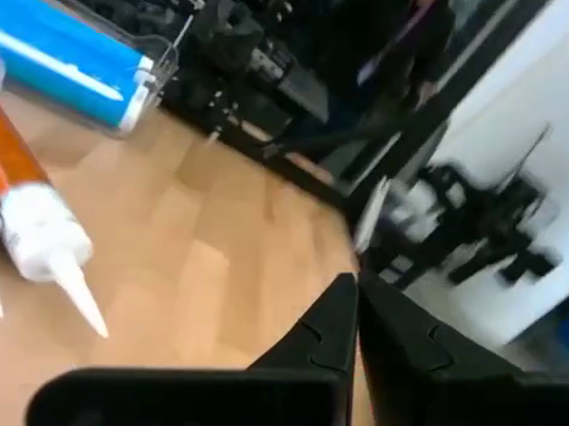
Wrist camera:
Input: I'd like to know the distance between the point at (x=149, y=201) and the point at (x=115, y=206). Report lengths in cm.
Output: 4.6 cm
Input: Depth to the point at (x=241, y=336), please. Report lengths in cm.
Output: 40.0 cm
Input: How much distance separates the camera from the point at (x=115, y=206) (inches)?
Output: 17.2 in
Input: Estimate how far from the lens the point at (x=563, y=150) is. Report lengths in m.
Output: 2.136 m
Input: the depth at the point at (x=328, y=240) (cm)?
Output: 68.6 cm
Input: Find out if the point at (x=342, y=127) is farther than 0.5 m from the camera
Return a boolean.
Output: true
